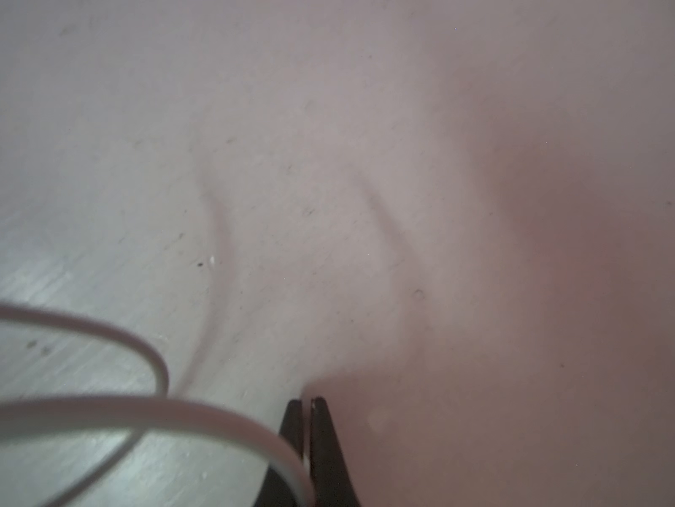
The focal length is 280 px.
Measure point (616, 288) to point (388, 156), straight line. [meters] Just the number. 0.096
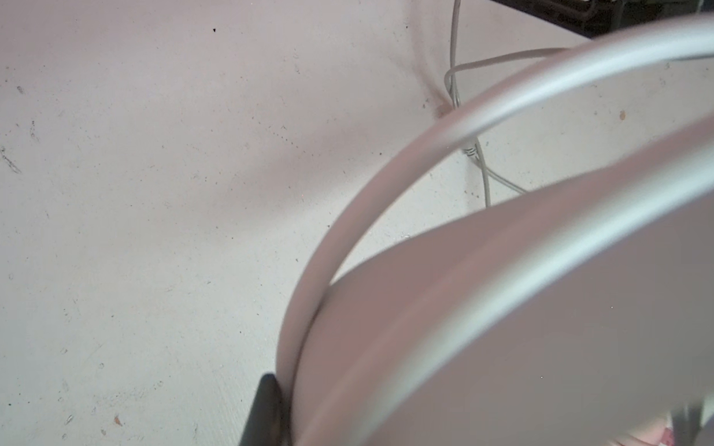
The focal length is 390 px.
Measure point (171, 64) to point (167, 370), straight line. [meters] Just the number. 0.221
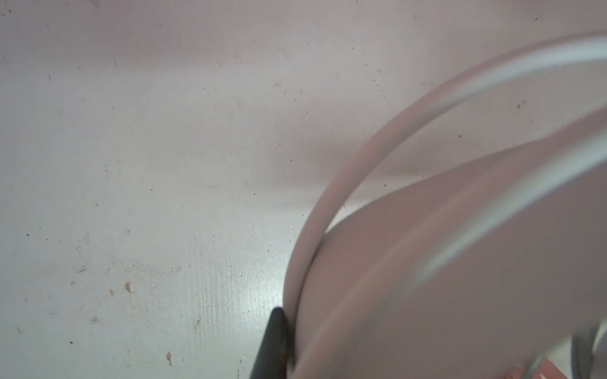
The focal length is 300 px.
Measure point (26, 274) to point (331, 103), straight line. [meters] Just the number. 0.254
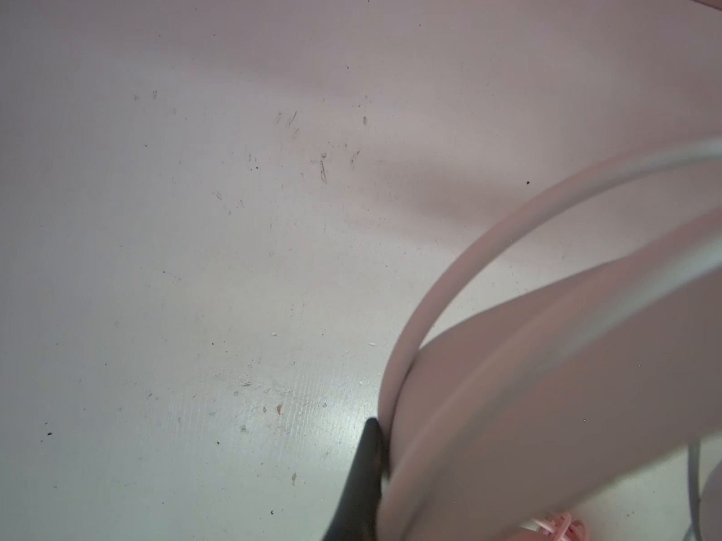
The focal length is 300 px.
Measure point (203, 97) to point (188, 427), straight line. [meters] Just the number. 0.258
